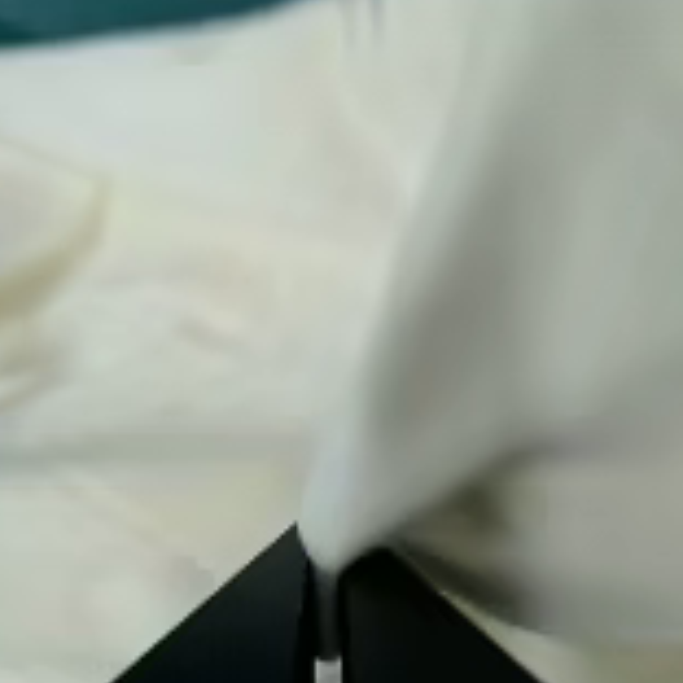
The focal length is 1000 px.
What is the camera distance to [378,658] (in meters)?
0.12

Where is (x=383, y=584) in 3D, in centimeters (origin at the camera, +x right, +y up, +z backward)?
(0.6, -3.3, -13.6)

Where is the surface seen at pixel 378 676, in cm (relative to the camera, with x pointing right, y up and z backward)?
(0.4, -3.8, -11.1)

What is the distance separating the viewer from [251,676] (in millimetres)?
110

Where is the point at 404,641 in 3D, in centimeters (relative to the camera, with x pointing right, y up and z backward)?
(0.8, -3.6, -11.8)

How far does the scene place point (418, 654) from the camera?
0.11 metres

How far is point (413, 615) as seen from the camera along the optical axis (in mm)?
125

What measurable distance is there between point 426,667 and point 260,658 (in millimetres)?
19

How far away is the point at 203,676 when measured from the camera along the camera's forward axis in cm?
10.8

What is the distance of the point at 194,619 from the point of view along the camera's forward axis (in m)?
0.12

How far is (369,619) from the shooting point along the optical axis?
0.411 feet

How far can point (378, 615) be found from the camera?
12.6 cm

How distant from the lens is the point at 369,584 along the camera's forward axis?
13.7 centimetres
